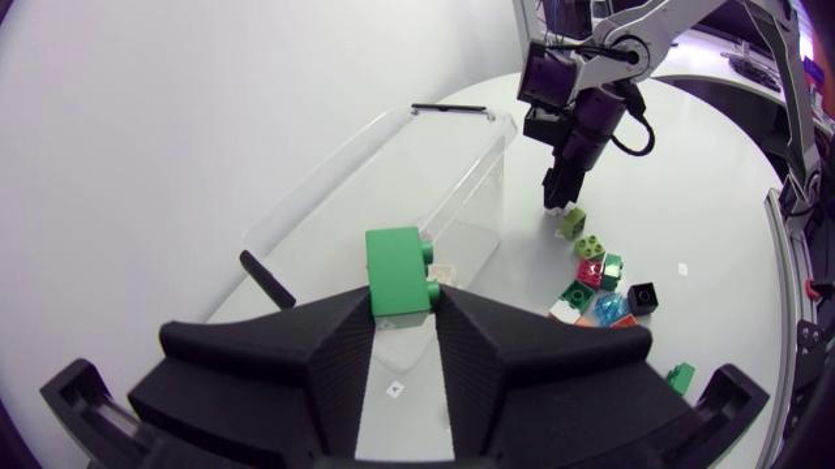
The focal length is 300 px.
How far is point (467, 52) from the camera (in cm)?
91.2
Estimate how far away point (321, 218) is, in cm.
34.2
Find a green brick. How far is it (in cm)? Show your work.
Position in the image: (397, 266)
Endpoints: (397, 228), (403, 314)
Span in pixels = sqrt((403 - 397)^2 + (314 - 228)^2) = 86 px
Actual span: about 3.1 cm
Depth = focal length * actual span / span in pixels = 300 * 3.1 / 86 = 10.8 cm
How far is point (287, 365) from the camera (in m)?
0.04
